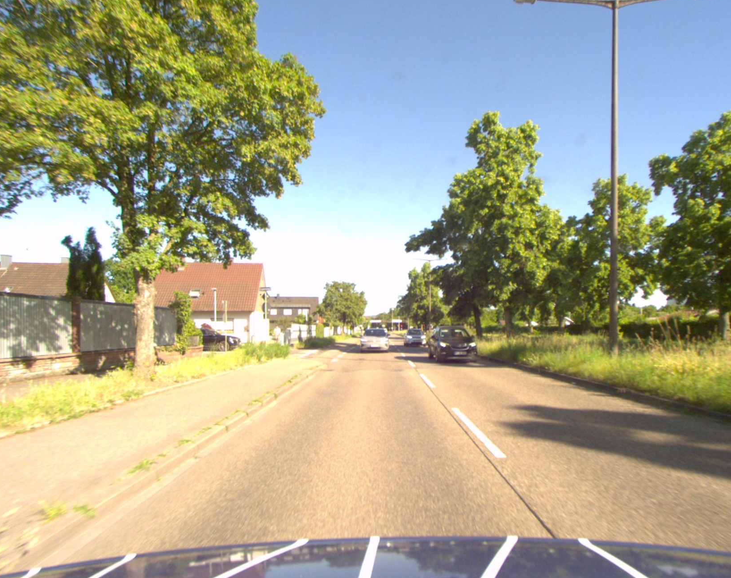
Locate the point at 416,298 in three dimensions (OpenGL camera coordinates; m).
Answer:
(8.34, -1.71, -64.78)

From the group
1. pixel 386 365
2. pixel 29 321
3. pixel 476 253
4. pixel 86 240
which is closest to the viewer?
pixel 29 321

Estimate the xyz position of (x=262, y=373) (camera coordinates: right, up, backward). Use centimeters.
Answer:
(-355, -297, -1402)

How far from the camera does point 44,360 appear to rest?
10.9 metres

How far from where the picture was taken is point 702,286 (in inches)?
913

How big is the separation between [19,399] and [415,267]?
2353 inches

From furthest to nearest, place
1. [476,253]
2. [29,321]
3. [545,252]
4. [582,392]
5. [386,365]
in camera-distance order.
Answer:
[476,253] → [545,252] → [386,365] → [29,321] → [582,392]

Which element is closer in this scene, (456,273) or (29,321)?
(29,321)

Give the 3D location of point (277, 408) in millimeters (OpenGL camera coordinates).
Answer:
(-1910, -2617, -8672)

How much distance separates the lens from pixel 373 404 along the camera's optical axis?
8.98 metres

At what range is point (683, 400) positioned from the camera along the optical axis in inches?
274

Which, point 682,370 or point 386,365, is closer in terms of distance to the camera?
point 682,370

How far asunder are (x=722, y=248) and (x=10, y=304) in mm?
33304

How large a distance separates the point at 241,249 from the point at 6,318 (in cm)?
569

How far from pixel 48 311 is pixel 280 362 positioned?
30.3ft

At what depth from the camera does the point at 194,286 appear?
37.8m

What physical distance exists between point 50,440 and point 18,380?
6122 mm

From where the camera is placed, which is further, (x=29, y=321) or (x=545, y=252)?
(x=545, y=252)

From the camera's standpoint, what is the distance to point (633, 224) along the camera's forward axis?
37.8 metres

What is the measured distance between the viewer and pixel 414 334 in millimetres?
36985

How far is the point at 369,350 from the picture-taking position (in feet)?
83.8

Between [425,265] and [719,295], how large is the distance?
146ft

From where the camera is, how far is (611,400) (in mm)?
8581
